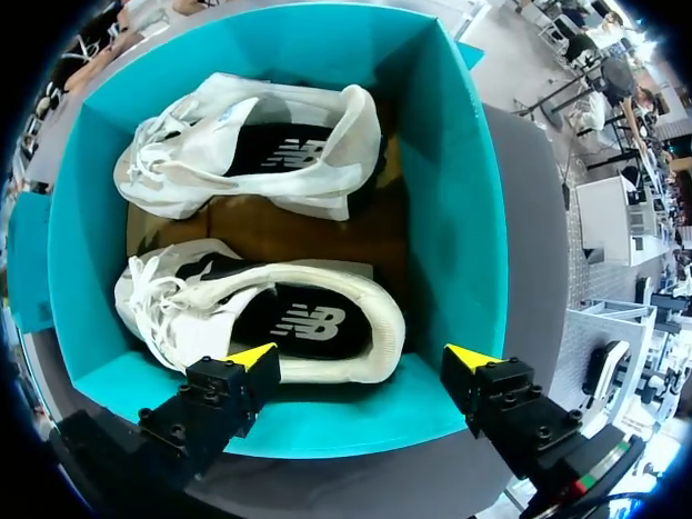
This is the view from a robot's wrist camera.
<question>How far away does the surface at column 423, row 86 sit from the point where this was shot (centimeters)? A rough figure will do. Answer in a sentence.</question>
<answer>The distance from the camera to the surface at column 423, row 86 is 15 cm.</answer>
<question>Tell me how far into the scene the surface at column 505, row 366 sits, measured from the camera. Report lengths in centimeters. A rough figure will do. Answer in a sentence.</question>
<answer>From the lens, the surface at column 505, row 366 is about 7 cm away.</answer>
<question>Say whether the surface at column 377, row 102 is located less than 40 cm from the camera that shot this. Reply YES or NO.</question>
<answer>YES</answer>
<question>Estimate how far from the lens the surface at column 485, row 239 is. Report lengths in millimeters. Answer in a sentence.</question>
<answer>The depth of the surface at column 485, row 239 is 110 mm.</answer>
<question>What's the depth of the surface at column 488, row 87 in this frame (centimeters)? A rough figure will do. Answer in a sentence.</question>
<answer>The surface at column 488, row 87 lies at roughly 106 cm from the camera.</answer>
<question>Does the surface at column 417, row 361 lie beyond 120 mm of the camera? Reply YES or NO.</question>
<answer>YES</answer>
